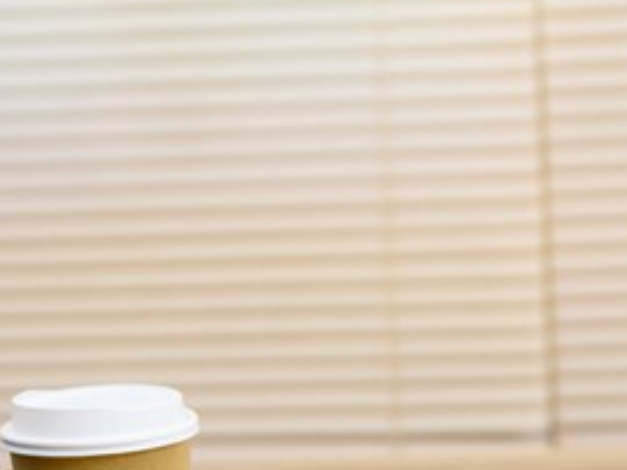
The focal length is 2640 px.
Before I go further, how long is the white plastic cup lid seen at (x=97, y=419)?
8.7 cm
